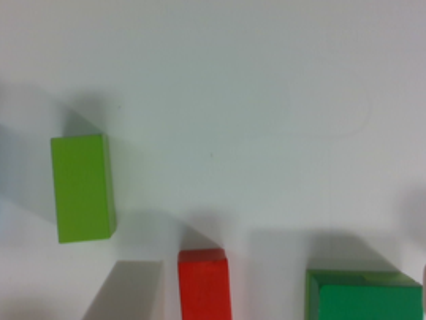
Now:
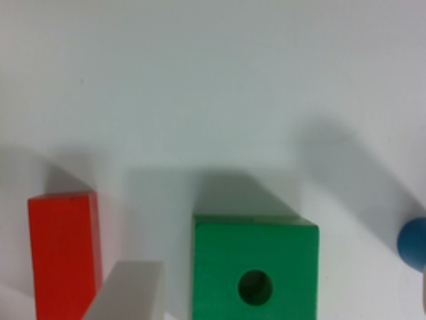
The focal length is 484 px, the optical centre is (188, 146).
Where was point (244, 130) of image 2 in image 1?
[351, 196]
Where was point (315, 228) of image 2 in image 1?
[420, 288]
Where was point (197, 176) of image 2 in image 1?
[309, 236]
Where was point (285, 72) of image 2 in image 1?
[388, 145]
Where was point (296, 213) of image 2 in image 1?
[397, 268]
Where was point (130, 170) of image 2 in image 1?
[252, 230]
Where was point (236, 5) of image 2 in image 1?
[345, 88]
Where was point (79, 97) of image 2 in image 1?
[209, 168]
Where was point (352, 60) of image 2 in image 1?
out of view
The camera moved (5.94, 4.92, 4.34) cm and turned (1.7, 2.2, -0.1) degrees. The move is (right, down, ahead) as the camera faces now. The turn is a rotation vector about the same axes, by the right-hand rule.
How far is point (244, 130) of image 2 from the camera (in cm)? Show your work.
Same point in image 1: (351, 196)
Lens distortion: small
Corrected for the turn = (351, 196) rotated by (-1.7, -2.2, 0.1) degrees = (331, 210)
Parallax in x = 331 - 244 = 87 px
Pixels from centre = 331 - 188 = 143 px
Depth = (focal length * move right - pixels from centre * move ahead) / parallax = (484 * 5.94 - 143 * 4.34) / 87 = (2874.96 - 620.62) / 87 = 2254.34 / 87 = 25.9 cm
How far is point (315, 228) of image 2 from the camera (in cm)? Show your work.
Same point in image 1: (420, 288)
Lens distortion: small
Corrected for the turn = (420, 288) rotated by (-1.7, -2.2, 0.1) degrees = (399, 301)
Parallax in x = 399 - 315 = 84 px
Pixels from centre = 399 - 188 = 211 px
Depth = (focal length * move right - pixels from centre * move ahead) / parallax = (484 * 5.94 - 211 * 4.34) / 84 = (2874.96 - 915.74) / 84 = 1959.22 / 84 = 23.3 cm
